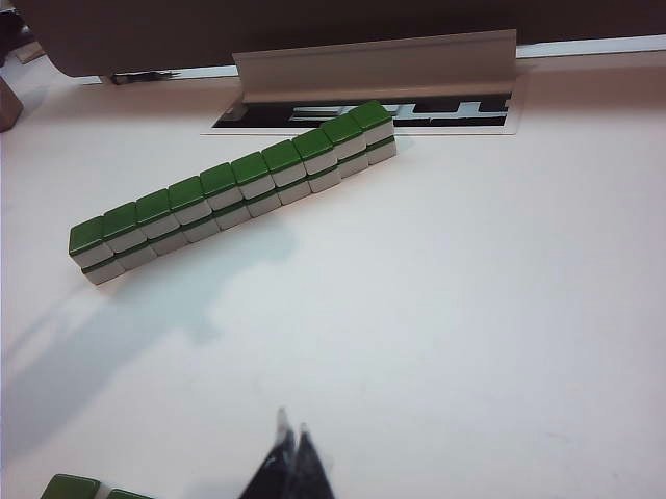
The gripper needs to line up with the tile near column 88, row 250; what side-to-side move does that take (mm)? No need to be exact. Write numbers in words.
Left two hundred twenty-seven millimetres.
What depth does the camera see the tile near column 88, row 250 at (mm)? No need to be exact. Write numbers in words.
Four hundred thirty-seven millimetres.
